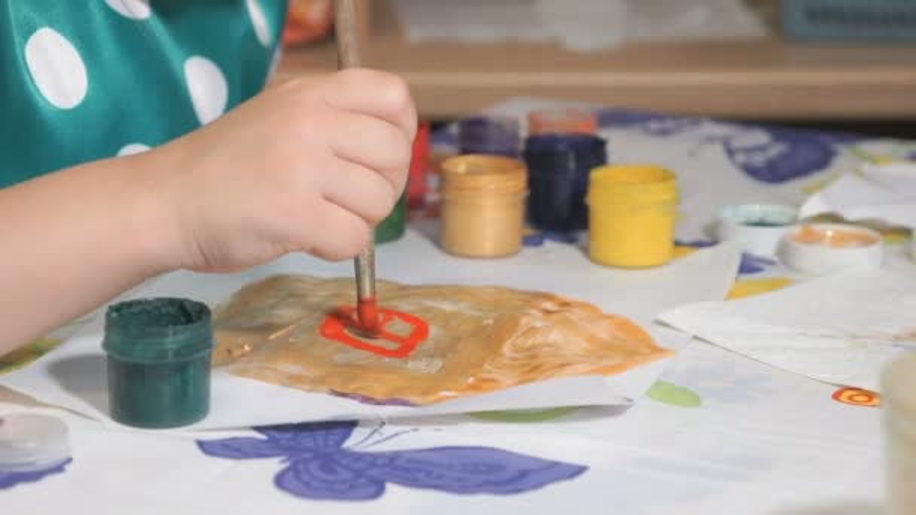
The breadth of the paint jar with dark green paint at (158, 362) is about 3.2cm.
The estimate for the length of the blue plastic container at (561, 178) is 4.1cm.
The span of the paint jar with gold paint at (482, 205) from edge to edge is 3.3cm.
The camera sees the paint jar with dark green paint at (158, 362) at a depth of 67.4cm.
